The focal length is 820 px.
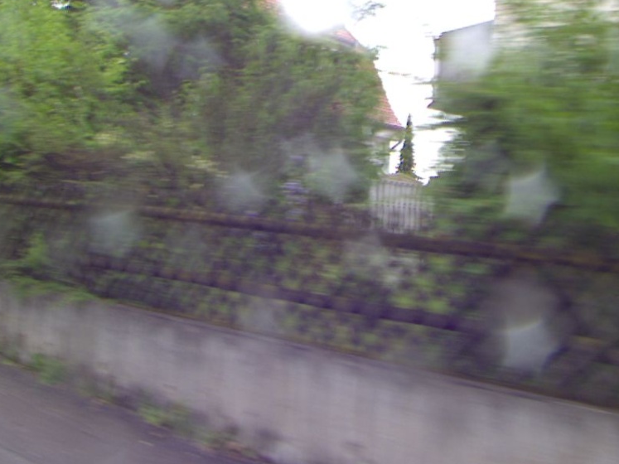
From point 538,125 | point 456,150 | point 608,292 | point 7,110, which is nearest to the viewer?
point 538,125

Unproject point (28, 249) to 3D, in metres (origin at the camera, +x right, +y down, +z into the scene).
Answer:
(-2.25, 0.14, 6.53)

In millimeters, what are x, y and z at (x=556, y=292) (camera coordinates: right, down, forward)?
(1210, 286, 4018)

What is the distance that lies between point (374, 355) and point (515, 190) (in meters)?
1.31

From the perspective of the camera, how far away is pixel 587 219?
3.96 metres

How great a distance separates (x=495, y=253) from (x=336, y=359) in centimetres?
115

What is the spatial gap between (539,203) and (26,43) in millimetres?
6118

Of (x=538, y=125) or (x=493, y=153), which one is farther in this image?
(x=493, y=153)

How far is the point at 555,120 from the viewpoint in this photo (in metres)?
3.80

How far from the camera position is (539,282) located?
390cm

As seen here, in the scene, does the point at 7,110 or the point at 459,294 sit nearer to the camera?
the point at 459,294

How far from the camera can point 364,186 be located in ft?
33.9

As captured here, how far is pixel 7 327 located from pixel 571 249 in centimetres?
480

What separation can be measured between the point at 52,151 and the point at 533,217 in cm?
439

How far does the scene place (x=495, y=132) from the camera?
4749mm

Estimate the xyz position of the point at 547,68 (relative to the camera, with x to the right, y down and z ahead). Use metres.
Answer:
(1.36, -0.90, 4.70)

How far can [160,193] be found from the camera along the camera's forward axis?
22.6ft

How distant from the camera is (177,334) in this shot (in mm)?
5344

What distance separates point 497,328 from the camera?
170 inches

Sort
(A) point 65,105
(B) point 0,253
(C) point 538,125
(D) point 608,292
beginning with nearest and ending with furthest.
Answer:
1. (C) point 538,125
2. (D) point 608,292
3. (B) point 0,253
4. (A) point 65,105

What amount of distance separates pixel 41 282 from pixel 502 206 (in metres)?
3.82

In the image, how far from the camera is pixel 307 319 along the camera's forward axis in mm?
5491

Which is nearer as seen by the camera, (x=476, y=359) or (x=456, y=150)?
(x=476, y=359)
